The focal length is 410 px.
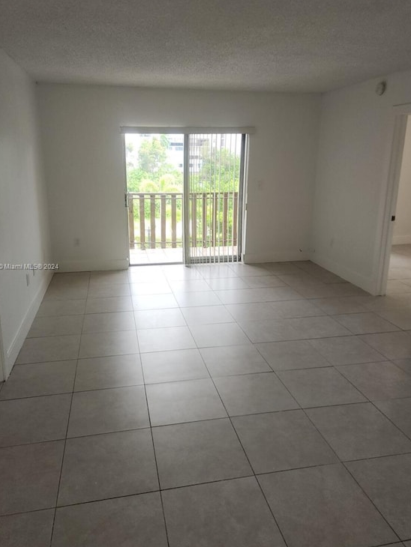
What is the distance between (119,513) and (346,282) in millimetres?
4030

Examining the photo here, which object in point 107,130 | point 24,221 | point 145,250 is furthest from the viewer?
point 145,250

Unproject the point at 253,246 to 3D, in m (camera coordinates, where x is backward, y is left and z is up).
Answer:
(-5.92, -0.69, 0.39)

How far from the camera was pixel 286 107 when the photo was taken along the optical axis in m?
5.47

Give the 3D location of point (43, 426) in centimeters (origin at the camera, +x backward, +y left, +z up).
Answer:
(-239, 95, -90)

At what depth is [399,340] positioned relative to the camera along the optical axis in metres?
3.55

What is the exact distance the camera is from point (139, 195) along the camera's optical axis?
20.7 feet

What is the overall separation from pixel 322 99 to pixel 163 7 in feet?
12.5

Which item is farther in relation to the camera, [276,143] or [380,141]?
[276,143]

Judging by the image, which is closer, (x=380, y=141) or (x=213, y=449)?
(x=213, y=449)

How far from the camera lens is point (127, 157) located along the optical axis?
5.39 meters

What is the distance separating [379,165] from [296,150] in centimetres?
150

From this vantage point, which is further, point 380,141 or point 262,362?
point 380,141

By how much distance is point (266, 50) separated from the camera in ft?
10.4

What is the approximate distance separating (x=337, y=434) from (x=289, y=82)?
3.86m

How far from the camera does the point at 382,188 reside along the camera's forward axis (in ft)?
14.3

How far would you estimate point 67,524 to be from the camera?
1768 mm

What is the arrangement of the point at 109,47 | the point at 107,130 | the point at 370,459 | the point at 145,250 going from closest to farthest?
the point at 370,459 < the point at 109,47 < the point at 107,130 < the point at 145,250

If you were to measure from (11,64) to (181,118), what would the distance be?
224 cm

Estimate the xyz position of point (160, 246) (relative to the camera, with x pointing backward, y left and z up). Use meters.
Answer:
(-6.69, 0.75, 0.45)

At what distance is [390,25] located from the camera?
2.59 m

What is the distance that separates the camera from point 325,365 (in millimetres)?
3108

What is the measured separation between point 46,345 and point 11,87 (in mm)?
2207
